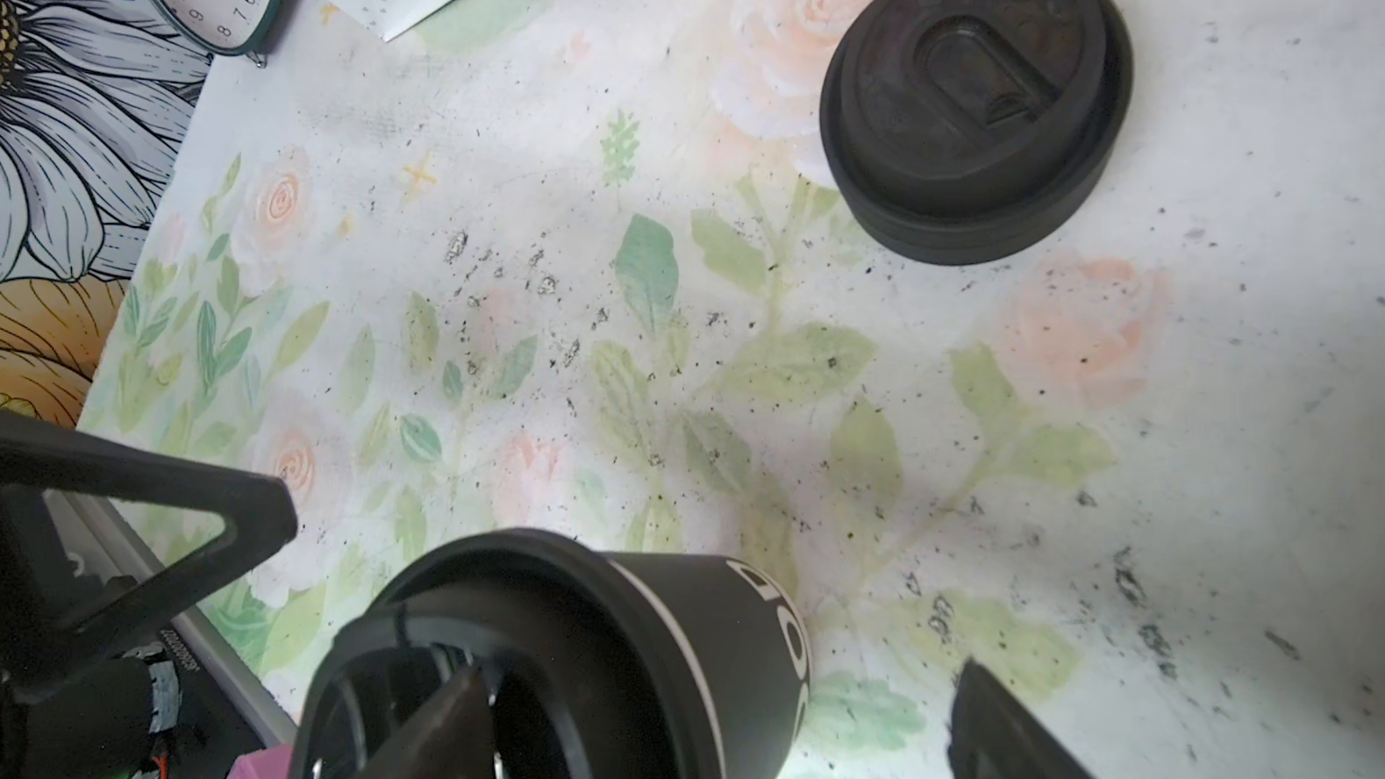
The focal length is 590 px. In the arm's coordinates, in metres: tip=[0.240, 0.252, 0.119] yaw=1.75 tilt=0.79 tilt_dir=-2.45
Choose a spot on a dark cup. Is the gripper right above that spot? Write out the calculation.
Dark cup: at (641, 656)
Where the gripper would land: (877, 588)
Offset right in the picture ≈ -0.015 m
Offset up in the picture ≈ 0.004 m
Picture right, in the arm's axes = (cos(yaw), sin(yaw)) = (cos(1.75), sin(1.75)) = (-0.178, 0.984)
Picture up, in the arm's axes = (-sin(yaw), cos(yaw)) = (-0.984, -0.178)
Move = offset right * picture right + offset up * picture up = -0.015 * (-0.178, 0.984) + 0.004 * (-0.984, -0.178) = (-0.001, -0.015) m
Goal = tip + move = (0.240, 0.252) + (-0.001, -0.015) = (0.239, 0.237) m
Distance to move = sqrt((-0.001)^2 + (-0.015)^2) = 0.015 m
Lined up (within 0.02 m)? 0.015 < 0.02, so yes
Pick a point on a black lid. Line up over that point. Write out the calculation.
Black lid: at (974, 97)
Where the gripper would land: (877, 588)
Offset right in the picture ≈ 0.042 m
Offset up in the picture ≈ 0.134 m
Picture right, in the arm's axes = (cos(yaw), sin(yaw)) = (cos(1.75), sin(1.75)) = (-0.178, 0.984)
Picture up, in the arm's axes = (-sin(yaw), cos(yaw)) = (-0.984, -0.178)
Move = offset right * picture right + offset up * picture up = 0.042 * (-0.178, 0.984) + 0.134 * (-0.984, -0.178) = (-0.139, 0.017) m
Goal = tip + move = (0.240, 0.252) + (-0.139, 0.017) = (0.101, 0.269) m
Distance to move = sqrt((-0.139)^2 + 0.017^2) = 0.140 m
Lined up already (within 0.02 m)? 0.140 >= 0.02, so no
